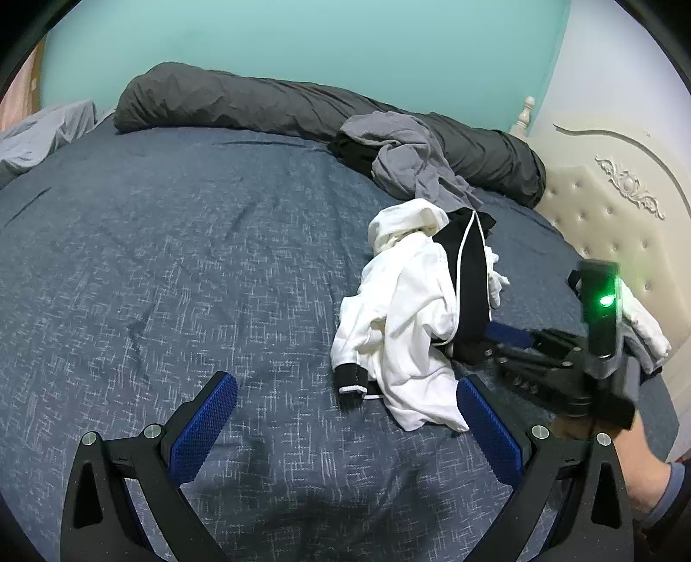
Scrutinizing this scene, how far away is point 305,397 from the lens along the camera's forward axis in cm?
20.4

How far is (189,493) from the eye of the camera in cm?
11.8

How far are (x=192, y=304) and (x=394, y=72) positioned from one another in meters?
1.176

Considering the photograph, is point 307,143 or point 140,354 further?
point 307,143

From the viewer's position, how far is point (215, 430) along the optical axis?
8.2cm

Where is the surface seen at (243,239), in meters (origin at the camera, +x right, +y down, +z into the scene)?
(-0.128, -0.068, 0.309)

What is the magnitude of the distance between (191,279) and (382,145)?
1.880ft

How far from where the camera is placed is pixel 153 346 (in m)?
0.182

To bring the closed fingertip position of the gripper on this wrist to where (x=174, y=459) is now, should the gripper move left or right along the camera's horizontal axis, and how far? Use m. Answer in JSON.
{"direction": "left", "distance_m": 0.048}

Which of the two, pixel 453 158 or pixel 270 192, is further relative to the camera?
pixel 453 158

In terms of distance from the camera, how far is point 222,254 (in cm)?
28.1

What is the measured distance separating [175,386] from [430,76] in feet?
4.370

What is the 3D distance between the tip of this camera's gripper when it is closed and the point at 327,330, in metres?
0.126

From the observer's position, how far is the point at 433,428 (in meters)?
0.211

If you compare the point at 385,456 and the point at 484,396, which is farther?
the point at 385,456

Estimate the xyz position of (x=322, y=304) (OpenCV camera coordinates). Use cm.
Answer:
(-2.5, 1.0, 27.6)

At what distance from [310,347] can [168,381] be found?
5.08 inches

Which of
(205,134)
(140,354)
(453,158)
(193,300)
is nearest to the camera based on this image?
(140,354)

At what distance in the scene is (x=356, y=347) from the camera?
0.185 meters

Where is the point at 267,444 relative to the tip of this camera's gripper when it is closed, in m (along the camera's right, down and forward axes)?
(-0.057, 0.075, 0.037)

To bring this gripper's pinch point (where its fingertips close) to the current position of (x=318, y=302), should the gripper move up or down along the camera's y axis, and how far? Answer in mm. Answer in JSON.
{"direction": "up", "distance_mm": 27}

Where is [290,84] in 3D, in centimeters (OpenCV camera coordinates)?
(-20.3, -75.7, 72.3)

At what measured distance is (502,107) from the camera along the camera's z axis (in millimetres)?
927

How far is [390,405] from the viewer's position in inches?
8.20

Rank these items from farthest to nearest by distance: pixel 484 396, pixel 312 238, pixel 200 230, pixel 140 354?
pixel 312 238 > pixel 200 230 > pixel 140 354 > pixel 484 396

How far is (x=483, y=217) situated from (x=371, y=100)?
0.651 metres

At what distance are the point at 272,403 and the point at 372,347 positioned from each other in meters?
0.090
